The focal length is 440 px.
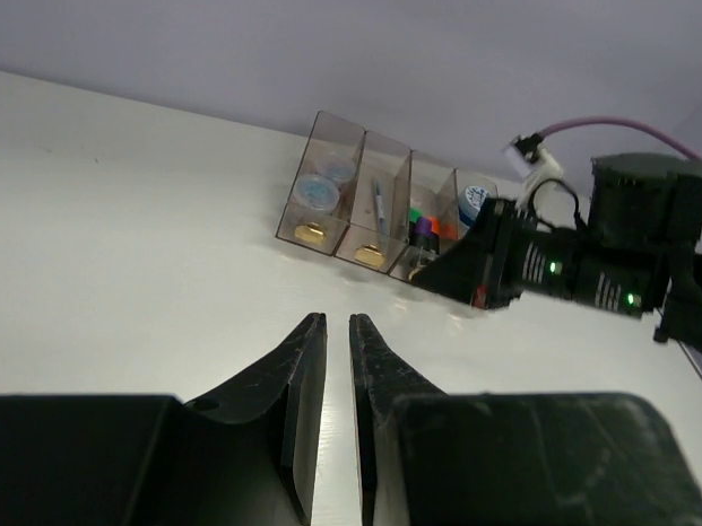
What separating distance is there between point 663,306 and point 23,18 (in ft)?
2.406

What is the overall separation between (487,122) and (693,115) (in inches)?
15.91

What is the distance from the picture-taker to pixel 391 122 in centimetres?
73.5

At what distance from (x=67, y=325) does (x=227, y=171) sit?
0.289m

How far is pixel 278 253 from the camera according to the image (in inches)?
21.74

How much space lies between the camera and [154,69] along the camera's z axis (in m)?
0.606

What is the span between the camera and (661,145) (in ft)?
2.853

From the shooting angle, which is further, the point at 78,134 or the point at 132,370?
the point at 78,134

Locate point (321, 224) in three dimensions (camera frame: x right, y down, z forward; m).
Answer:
(-0.036, -0.047, 0.543)

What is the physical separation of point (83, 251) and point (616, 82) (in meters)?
0.830

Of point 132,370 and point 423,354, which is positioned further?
point 423,354

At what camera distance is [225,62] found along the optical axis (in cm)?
61.4

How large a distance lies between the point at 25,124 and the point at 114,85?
132mm

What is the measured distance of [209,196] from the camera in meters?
0.567

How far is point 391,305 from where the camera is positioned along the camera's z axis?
56.7cm

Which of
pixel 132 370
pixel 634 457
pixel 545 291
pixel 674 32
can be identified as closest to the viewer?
pixel 634 457

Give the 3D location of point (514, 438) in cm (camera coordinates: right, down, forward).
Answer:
(1.2, 1.3, 3.2)

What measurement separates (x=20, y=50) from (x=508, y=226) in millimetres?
628

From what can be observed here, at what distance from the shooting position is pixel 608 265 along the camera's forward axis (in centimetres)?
32.4

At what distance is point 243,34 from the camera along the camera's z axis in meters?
0.588

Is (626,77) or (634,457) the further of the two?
(626,77)

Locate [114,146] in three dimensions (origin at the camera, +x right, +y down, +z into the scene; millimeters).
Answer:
(-300, -148, 562)

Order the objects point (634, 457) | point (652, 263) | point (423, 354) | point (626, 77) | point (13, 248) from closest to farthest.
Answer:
point (634, 457) < point (652, 263) < point (13, 248) < point (423, 354) < point (626, 77)
